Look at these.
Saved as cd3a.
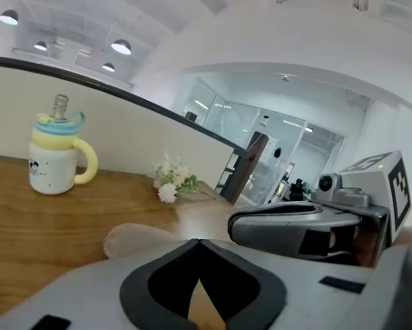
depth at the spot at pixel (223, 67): 2.07 m
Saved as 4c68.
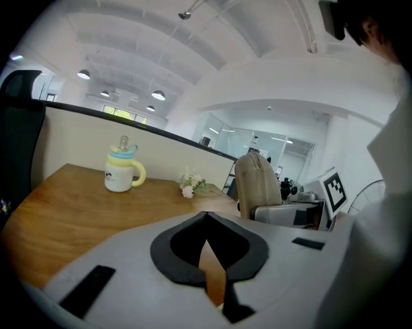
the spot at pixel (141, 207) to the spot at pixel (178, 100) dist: 5.63 m
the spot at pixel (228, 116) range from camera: 3.91 m
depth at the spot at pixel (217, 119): 3.91 m
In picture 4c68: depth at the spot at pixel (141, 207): 0.30 m
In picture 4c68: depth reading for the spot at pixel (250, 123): 3.42 m
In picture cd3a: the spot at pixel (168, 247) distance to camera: 0.08 m
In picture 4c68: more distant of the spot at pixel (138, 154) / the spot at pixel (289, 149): the spot at pixel (289, 149)
